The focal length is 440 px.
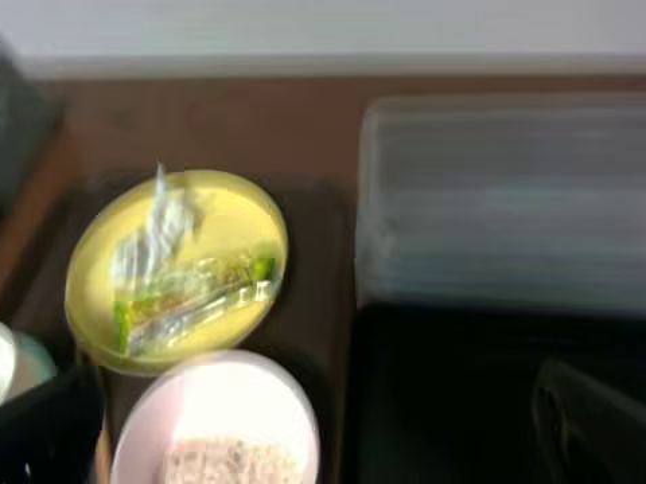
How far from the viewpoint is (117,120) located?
0.514 meters

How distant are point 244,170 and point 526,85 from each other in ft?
1.103

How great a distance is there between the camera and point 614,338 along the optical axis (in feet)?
1.049

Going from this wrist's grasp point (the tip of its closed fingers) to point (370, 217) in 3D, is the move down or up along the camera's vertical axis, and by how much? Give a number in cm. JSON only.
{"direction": "up", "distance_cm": 5.0}

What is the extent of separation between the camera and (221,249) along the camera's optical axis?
1.252ft

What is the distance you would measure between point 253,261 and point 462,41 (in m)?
0.368

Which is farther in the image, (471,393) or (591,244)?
(591,244)

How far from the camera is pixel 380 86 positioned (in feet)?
1.703

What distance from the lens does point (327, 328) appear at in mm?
341

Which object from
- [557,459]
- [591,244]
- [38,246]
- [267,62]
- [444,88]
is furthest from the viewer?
[267,62]

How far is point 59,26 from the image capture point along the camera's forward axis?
542mm

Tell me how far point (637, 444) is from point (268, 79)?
21.25 inches

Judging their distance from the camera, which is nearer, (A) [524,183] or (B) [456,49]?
(A) [524,183]

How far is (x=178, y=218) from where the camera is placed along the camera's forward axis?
382mm

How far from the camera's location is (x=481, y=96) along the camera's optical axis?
0.498 meters

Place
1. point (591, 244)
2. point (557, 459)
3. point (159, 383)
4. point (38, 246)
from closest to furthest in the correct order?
point (557, 459), point (159, 383), point (591, 244), point (38, 246)

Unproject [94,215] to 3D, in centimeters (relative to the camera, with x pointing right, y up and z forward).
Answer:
(-22.7, 2.6, 42.5)

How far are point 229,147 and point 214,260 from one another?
0.509 feet

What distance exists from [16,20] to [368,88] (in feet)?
1.504

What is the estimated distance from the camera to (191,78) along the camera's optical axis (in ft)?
1.811

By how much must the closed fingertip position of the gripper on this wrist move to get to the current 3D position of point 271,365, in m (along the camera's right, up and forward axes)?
(-0.030, -0.044, 0.183)

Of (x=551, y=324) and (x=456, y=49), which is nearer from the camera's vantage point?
(x=551, y=324)

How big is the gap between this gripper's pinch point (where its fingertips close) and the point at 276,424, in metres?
0.211

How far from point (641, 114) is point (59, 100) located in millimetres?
620

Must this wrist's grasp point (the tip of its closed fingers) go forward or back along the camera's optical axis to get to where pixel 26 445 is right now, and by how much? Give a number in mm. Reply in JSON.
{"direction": "back", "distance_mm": 23}

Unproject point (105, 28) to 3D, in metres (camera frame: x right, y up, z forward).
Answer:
(-0.276, 0.271, 0.540)

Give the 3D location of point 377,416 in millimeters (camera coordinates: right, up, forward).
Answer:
(37, -120, 301)
